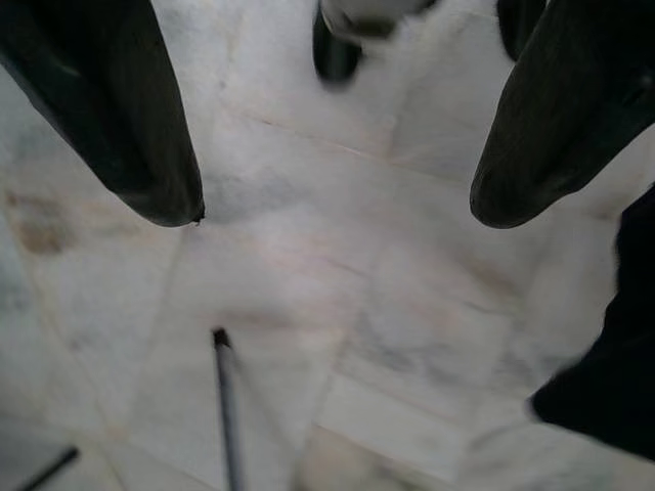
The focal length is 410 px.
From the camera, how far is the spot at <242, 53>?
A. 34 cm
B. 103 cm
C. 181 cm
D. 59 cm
D.
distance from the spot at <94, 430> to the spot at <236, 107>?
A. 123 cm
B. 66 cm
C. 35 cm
B.
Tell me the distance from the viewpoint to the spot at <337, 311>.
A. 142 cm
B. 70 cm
B.
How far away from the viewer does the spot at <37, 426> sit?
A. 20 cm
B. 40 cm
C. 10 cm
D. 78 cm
D.
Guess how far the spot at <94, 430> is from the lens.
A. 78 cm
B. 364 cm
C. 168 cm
A.
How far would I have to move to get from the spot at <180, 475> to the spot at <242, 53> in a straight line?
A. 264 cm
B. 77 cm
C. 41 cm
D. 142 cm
B.
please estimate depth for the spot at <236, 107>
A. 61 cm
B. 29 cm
A.
